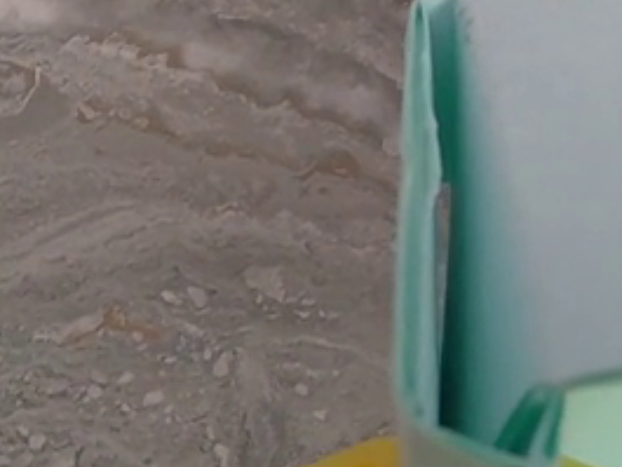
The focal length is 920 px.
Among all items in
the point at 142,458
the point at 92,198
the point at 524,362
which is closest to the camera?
the point at 524,362

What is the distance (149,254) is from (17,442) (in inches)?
1.87

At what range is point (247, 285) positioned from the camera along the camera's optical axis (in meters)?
0.218

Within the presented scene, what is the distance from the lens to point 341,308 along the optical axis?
0.709 feet

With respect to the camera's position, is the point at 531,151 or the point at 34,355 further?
the point at 34,355

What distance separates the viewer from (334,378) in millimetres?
211

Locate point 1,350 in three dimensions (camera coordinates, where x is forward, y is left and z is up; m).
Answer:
(0.214, 0.066, -0.025)

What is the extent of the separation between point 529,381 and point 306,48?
0.199m

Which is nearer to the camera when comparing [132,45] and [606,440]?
[606,440]

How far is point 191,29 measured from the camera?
242 mm

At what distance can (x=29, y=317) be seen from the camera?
217mm

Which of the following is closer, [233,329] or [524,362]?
[524,362]

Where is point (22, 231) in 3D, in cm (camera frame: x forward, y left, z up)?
(22.4, 6.6, 0.1)

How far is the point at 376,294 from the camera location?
0.712 feet

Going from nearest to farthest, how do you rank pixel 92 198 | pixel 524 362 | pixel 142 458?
1. pixel 524 362
2. pixel 142 458
3. pixel 92 198

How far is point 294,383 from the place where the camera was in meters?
0.210

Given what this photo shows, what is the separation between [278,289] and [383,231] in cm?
2.8

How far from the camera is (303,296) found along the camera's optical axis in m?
0.217

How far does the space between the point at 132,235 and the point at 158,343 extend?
1.05 inches

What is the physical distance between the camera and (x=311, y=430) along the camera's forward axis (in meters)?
0.207

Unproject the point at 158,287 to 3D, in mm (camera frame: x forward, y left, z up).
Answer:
(219, 34, -12)

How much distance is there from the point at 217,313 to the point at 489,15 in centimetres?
15.6

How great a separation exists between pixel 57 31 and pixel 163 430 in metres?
0.105
